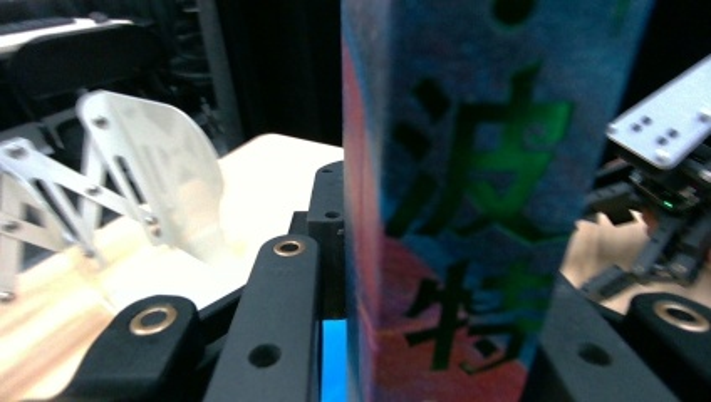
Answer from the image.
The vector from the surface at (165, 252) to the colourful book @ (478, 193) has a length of 409 mm.
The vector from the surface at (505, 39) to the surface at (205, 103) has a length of 2207 mm.
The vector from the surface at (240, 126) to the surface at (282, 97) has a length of 228 mm.
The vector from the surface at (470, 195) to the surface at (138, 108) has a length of 300 mm.
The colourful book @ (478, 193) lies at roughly 38 mm from the camera.
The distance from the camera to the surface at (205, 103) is 2005 mm.
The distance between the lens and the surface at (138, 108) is 272 mm.
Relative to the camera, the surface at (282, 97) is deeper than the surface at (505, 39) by 1382 mm.
